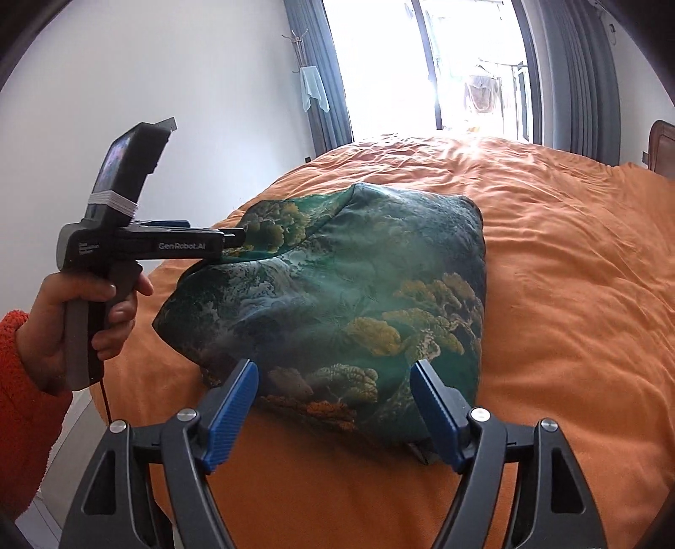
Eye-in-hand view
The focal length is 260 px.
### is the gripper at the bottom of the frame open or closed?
The gripper is open, with its two fingers spread apart.

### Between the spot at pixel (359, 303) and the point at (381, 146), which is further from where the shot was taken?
The point at (381, 146) is deeper.

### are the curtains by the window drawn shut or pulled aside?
pulled aside

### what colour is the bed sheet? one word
Orange

